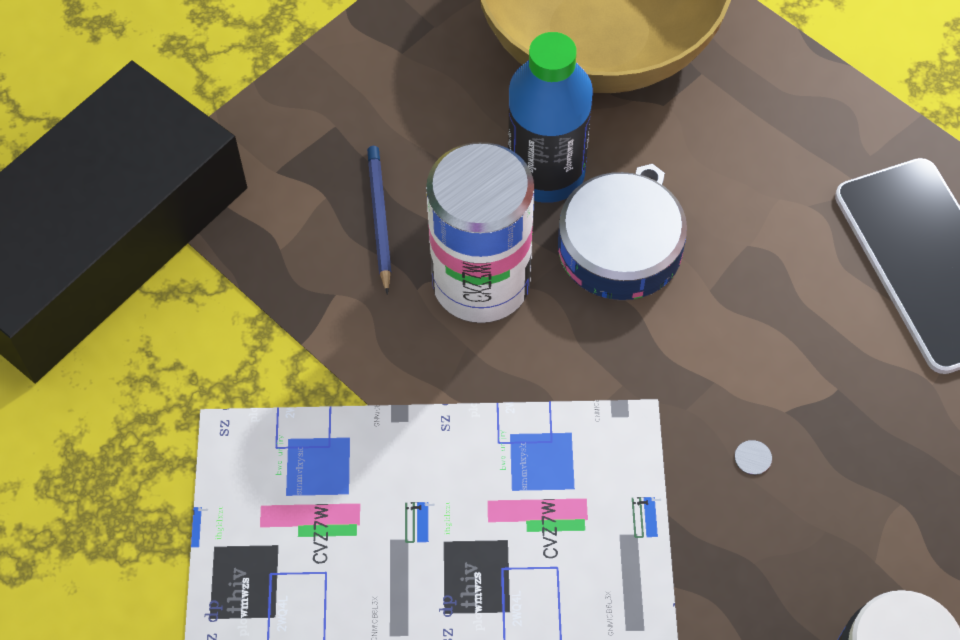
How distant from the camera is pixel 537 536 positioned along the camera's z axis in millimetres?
1010

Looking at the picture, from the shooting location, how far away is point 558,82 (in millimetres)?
1032

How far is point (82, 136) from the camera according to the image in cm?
108.0

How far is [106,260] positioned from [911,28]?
23.94 inches

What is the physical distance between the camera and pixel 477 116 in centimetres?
116.5

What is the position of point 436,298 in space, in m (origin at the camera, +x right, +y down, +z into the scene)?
(-0.029, -0.014, 1.093)

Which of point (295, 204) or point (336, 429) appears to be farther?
point (295, 204)

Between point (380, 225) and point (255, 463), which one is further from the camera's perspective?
point (380, 225)

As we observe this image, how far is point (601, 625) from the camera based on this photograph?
982 mm

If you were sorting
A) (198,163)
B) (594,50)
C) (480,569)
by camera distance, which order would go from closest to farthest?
1. (480,569)
2. (198,163)
3. (594,50)

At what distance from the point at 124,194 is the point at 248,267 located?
0.10 meters

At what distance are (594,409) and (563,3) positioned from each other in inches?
13.11

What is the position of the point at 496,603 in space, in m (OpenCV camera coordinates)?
(0.010, 0.173, 0.989)

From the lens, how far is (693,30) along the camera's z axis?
3.850ft

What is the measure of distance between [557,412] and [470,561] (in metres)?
0.12

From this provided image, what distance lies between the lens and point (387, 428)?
104.6cm

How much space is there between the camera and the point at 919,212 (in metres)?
1.11
